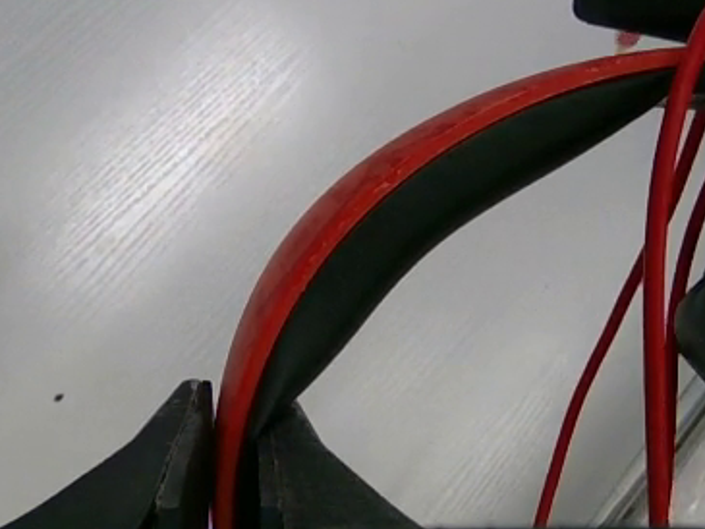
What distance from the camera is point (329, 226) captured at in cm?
11.6

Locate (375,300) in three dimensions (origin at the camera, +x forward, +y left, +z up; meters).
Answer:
(0.123, -0.003, -0.006)

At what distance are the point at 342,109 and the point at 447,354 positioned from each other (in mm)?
143

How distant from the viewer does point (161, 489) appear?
8.6 centimetres

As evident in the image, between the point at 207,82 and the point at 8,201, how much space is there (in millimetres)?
121

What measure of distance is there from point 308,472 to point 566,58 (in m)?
0.41

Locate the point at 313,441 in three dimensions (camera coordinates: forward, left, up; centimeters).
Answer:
(11.0, 0.6, -2.6)

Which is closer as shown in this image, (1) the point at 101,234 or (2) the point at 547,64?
(1) the point at 101,234

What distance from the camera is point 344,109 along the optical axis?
1.373 feet

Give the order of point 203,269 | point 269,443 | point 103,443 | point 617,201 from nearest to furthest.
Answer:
point 269,443 < point 103,443 < point 203,269 < point 617,201

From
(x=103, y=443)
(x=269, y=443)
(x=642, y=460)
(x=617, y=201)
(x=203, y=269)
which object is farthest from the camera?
(x=617, y=201)

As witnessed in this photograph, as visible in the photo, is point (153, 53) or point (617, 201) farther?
point (617, 201)

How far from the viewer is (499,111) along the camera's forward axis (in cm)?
11.8

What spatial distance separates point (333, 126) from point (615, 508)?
0.817 ft

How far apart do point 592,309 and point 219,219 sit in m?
0.21

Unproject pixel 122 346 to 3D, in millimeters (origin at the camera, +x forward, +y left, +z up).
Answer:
(362, 114, -40)

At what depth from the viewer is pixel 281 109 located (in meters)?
0.41

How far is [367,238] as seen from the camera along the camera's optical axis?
11.8 centimetres

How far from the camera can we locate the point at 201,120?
398mm

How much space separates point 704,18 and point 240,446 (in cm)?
9.8

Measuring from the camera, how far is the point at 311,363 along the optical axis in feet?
0.40

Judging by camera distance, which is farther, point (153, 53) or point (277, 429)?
point (153, 53)

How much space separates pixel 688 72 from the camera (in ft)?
0.40
